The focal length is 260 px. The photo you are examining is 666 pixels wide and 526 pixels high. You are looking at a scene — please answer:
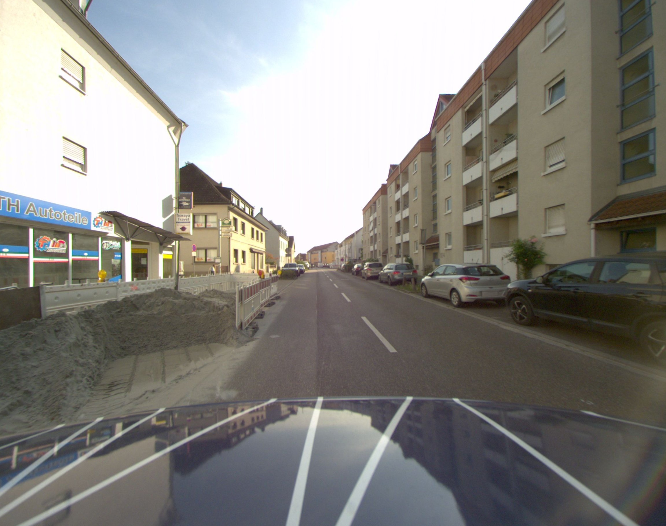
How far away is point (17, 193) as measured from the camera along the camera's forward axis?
6505 millimetres

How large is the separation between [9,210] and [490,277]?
13585 millimetres

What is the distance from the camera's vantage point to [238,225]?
2688cm

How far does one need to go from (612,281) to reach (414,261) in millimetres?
23565

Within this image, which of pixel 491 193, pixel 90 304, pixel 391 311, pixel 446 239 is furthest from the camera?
pixel 446 239

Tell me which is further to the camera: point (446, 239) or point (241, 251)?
point (241, 251)

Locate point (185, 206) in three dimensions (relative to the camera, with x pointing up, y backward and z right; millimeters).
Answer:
(3044, -14011, -8037)

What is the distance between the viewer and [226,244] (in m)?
24.0

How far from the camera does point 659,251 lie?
360 inches

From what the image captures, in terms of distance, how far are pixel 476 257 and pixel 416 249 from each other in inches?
424

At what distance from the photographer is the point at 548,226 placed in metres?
12.3

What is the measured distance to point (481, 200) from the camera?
62.2 feet

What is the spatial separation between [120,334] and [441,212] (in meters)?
22.3

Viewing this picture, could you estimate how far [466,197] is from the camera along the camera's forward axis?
19.0 metres

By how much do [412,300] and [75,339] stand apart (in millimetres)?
10674

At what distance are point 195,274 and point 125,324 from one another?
20.9 m

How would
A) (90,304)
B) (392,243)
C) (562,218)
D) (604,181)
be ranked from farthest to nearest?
(392,243)
(562,218)
(604,181)
(90,304)

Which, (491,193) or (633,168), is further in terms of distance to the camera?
(491,193)

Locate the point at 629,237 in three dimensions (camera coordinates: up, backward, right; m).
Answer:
(0.96, -10.52, 11.18)

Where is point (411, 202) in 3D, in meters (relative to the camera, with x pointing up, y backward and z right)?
(6.47, -28.82, 8.38)

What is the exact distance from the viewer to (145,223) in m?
11.6

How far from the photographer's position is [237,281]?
11900 millimetres
